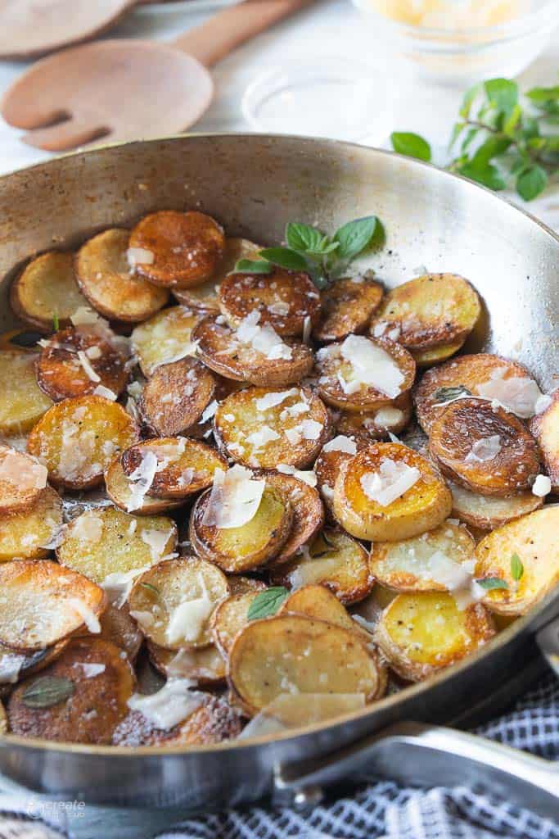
What's the depth to the golden brown potato slice at (299,661), in centimetres?
47.4 centimeters.
Looking at the picture, what's the actual width of the shaved parmesan cheese at (389,482), in centimetres?
1.5 centimeters.
The golden brown potato slice at (299,661) is how far from the shaved parmesan cheese at (389,482), in centimetres?
9.1 centimeters.
How wide is the green herb leaf at (47,691) from the gripper's point of view, in centimetres?
1.1 centimeters.
Length of the golden brown potato slice at (299,661) (longest side), in centimetres?
5.0 centimeters.
